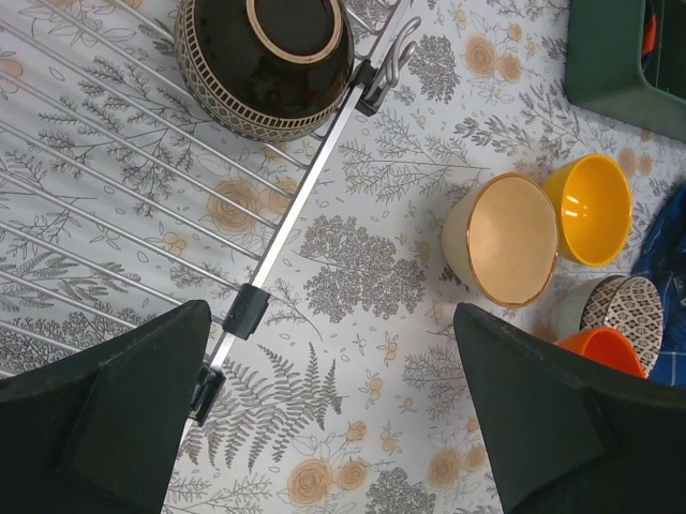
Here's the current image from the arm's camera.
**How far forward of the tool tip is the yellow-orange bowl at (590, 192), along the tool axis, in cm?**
25.8 cm

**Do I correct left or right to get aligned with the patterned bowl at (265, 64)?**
left

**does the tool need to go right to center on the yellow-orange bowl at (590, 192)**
yes

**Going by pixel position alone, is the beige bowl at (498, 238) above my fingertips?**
yes

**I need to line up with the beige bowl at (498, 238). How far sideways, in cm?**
right 16.2 cm

